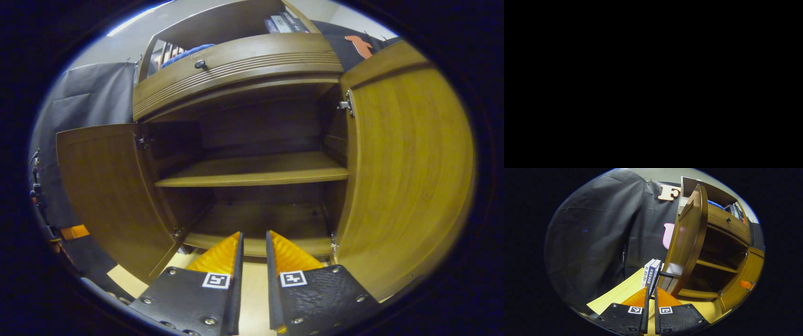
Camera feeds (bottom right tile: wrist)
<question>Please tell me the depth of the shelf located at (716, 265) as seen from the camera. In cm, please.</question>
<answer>It's 29.5 cm away.</answer>
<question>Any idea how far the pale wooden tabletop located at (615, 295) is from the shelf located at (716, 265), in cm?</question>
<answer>That's roughly 62.3 cm.</answer>
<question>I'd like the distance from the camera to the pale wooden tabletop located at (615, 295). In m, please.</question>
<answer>Estimated at 0.353 m.</answer>
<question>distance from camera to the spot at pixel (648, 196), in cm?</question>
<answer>Around 59.2 cm.</answer>
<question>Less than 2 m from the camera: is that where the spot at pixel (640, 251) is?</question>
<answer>yes</answer>
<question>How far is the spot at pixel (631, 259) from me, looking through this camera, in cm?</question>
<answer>The camera is 72.3 cm from the spot at pixel (631, 259).</answer>
